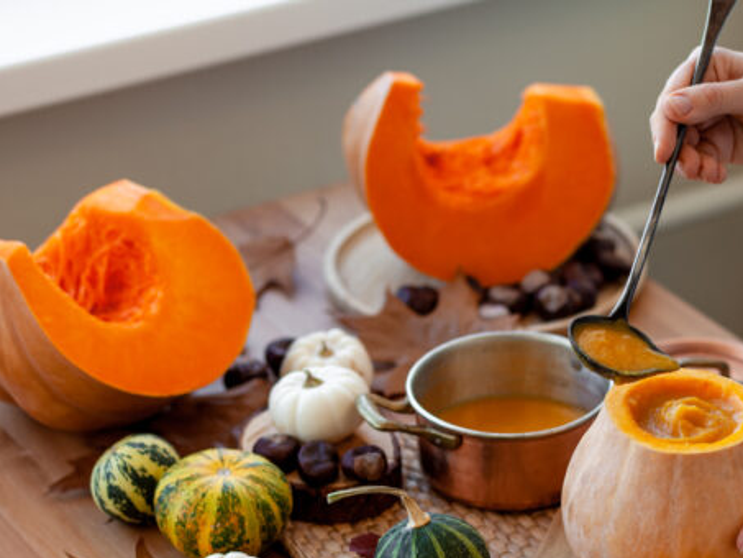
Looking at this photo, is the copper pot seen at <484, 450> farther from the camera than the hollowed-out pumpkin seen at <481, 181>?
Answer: No
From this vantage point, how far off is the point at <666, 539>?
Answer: 1.20 m
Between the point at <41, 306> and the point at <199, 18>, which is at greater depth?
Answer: The point at <199, 18>
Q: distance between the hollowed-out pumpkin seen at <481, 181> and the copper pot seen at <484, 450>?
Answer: 0.47 m
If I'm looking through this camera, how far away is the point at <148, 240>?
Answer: 1.46 m
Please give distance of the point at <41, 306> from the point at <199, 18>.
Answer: 0.58 m
